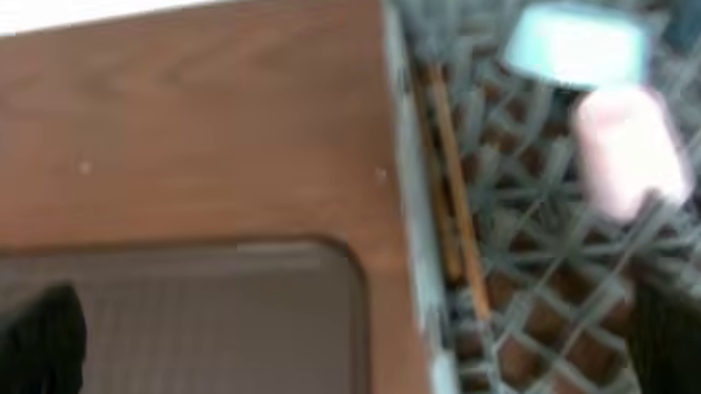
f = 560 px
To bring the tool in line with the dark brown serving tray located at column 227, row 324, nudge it left.
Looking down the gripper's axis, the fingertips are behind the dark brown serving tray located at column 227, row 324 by 27.3 cm.
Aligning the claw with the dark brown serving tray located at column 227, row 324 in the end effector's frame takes 9.5 cm left and 26.5 cm down.
